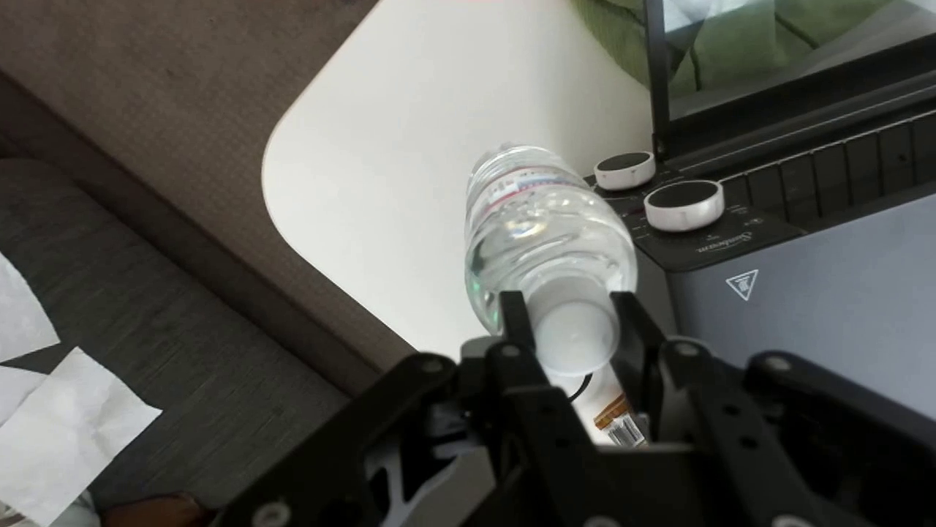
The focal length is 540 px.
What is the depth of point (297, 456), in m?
0.09
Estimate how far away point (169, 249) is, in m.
0.98
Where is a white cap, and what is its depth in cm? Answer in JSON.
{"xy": [570, 308], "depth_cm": 15.5}
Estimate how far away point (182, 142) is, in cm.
113.0
